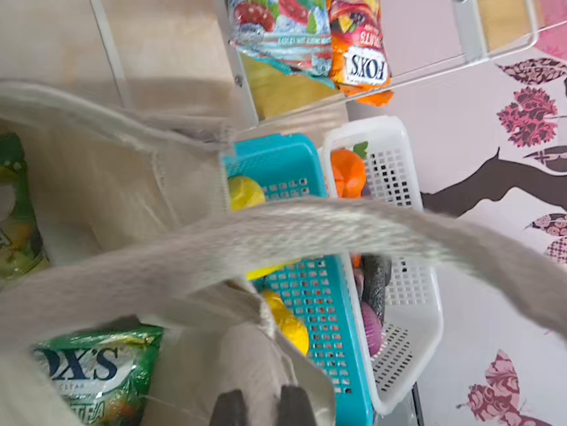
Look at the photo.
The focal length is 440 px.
| the spot at (264,166) or the spot at (396,333) farther away | the spot at (396,333) |
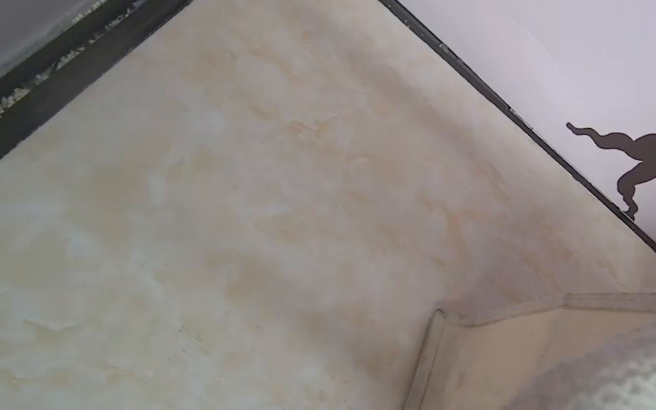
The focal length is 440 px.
| the spot at (607,231) or the spot at (286,91) farther away | the spot at (607,231) |
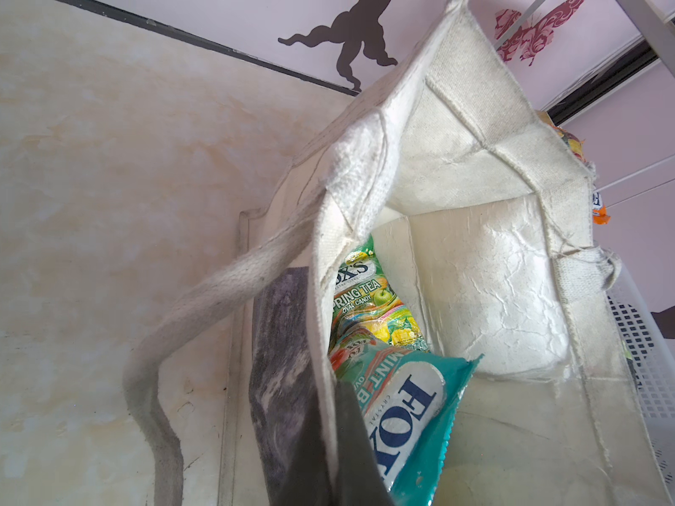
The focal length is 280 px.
| the spot at (8,185) or the spot at (652,233) farther away | the spot at (652,233) |
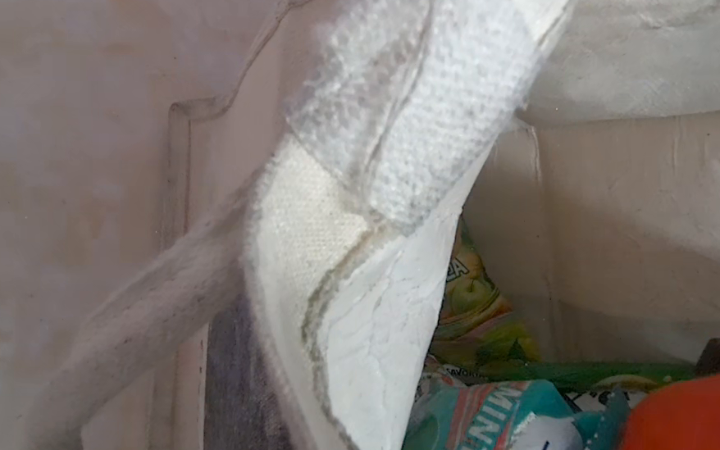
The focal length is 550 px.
| the spot at (485,365) or the spot at (327,165) farther away | the spot at (485,365) |
